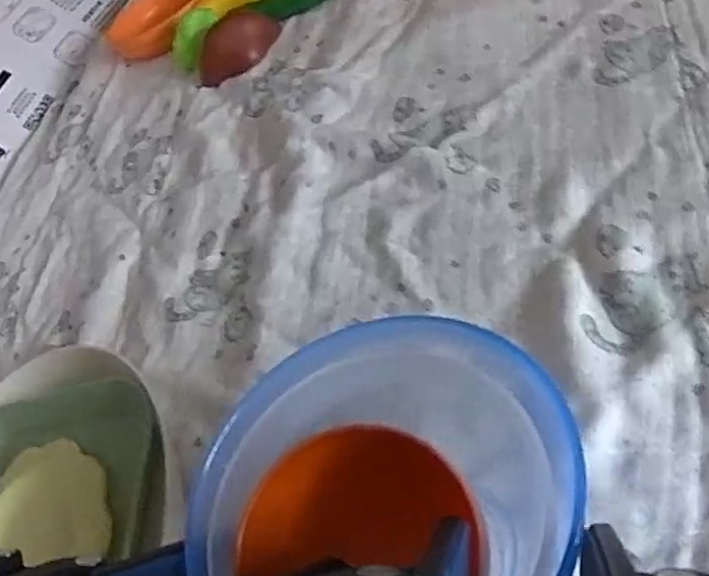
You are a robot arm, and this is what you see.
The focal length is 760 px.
The nearer to the camera, of the surface at (410, 255) and the surface at (243, 251), is the surface at (410, 255).
Behind the surface at (104, 527), at a greater camera distance, sits the surface at (13, 234), by 20 centimetres.
The Euclidean distance from the surface at (13, 234) to the surface at (371, 412) measures 39 centimetres.
Between the surface at (217, 418) and the surface at (371, 412), the one that comes first in depth is the surface at (371, 412).
The distance between the lens and the surface at (113, 570) is 18 centimetres.
